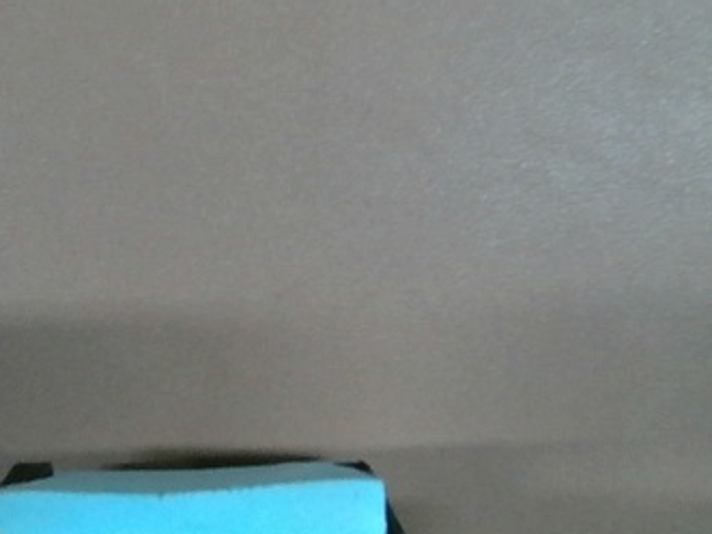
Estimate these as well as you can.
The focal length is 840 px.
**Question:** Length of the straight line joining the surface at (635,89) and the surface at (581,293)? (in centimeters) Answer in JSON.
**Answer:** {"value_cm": 4.6}

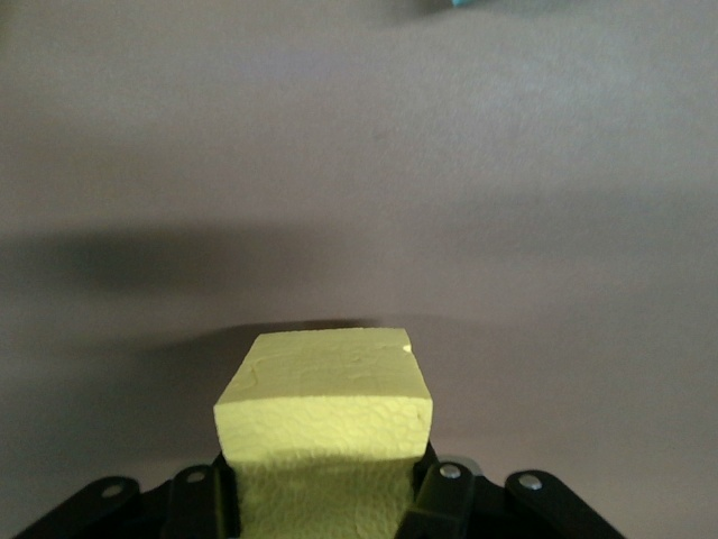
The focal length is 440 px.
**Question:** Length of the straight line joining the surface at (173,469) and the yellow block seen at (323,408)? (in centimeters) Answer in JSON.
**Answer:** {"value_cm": 15.3}

